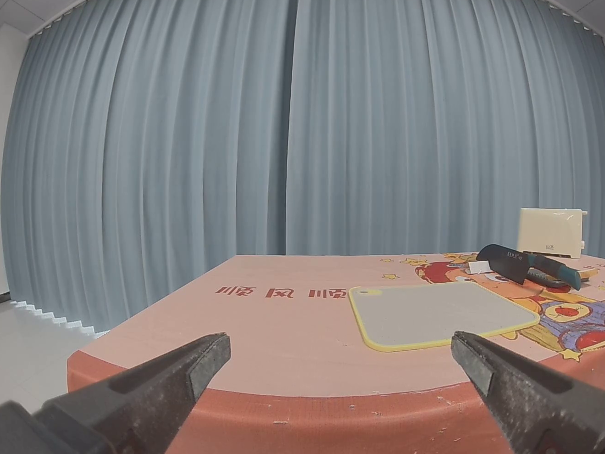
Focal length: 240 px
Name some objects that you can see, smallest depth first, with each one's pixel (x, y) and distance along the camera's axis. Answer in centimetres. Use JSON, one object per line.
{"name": "white cutting board", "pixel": [389, 318], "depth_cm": 30.2}
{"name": "black knife", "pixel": [514, 265], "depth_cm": 42.2}

